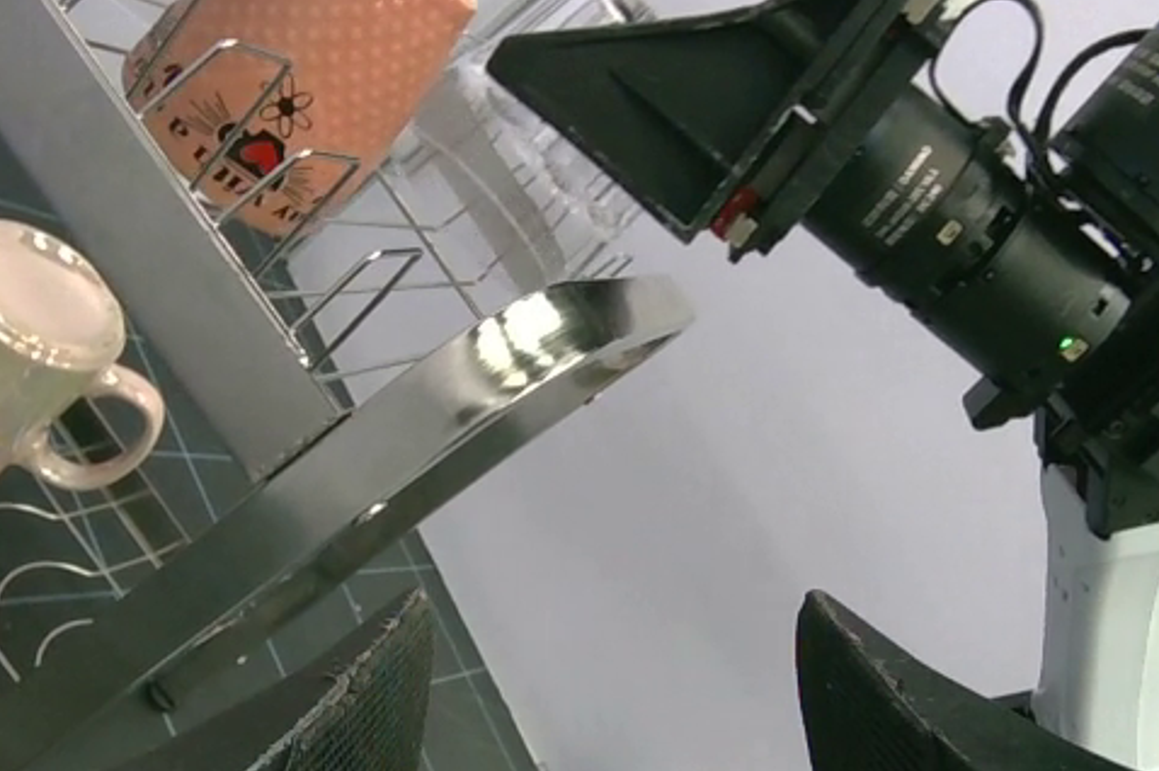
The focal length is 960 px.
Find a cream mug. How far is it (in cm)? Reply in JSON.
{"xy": [6, 328], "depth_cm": 41.5}
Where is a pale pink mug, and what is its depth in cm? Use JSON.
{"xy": [367, 6], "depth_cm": 25.3}
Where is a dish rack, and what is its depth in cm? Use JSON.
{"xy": [275, 335], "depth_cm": 20.8}
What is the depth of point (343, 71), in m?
0.258
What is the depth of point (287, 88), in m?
0.255
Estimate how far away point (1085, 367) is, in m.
0.326
